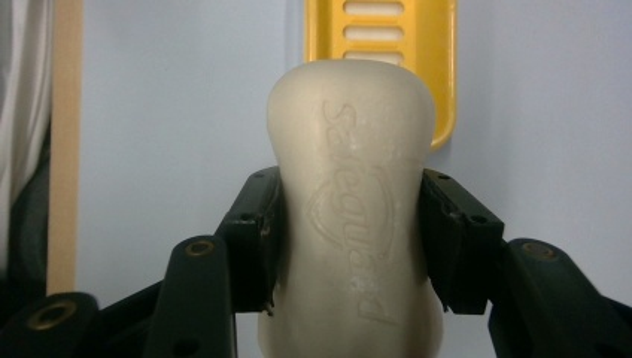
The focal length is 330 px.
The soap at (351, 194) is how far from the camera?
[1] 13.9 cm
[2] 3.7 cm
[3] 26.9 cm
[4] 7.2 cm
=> 4
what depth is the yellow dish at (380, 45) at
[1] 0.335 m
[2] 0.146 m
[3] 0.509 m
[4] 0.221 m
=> 4
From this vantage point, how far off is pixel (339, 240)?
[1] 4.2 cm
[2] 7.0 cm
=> 2
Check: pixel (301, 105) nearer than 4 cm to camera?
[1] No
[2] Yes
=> 1
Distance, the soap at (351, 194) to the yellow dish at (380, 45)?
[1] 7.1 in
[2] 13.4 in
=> 1
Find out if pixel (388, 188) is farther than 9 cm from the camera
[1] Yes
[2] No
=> 2
